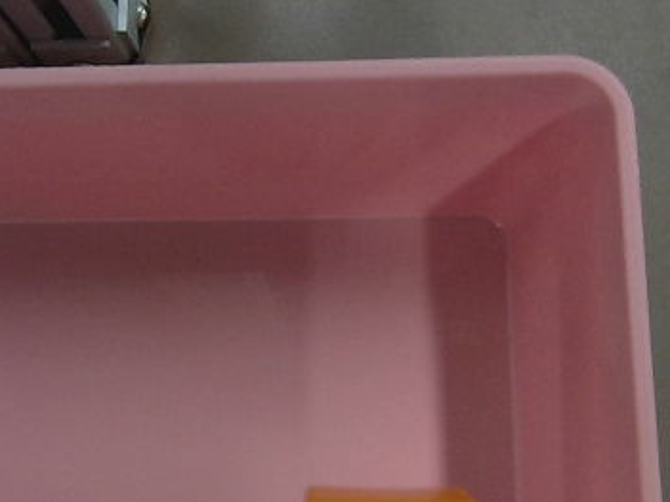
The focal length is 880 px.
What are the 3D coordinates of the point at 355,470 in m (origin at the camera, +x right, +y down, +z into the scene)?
(0.006, 0.068, 0.273)

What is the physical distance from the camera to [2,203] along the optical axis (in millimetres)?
278

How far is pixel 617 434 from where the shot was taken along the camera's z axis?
18.8cm

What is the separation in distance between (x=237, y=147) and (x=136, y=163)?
3.1 centimetres

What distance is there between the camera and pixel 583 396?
0.212 m

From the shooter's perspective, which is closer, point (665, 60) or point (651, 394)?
point (651, 394)

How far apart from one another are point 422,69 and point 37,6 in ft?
0.430

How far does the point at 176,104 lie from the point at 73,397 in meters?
0.119

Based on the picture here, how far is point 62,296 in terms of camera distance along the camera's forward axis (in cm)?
28.8

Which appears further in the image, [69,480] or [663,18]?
[663,18]

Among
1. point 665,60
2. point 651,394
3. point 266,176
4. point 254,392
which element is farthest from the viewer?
point 665,60

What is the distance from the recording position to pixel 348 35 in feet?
1.007

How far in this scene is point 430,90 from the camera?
0.661 feet

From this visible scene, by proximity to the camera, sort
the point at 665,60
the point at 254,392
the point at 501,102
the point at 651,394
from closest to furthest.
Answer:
the point at 651,394 < the point at 501,102 < the point at 254,392 < the point at 665,60

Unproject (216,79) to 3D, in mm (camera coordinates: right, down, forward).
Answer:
(-26, -38, 197)

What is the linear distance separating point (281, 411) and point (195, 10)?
141mm

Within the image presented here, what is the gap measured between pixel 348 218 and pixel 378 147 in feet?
0.197

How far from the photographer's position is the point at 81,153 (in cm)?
23.7

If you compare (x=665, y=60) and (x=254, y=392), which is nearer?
(x=254, y=392)

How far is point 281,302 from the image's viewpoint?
0.938ft

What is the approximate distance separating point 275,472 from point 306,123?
11.6 cm

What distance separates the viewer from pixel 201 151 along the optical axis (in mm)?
236

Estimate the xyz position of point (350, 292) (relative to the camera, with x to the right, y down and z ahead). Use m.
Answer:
(0.005, 0.014, 0.286)
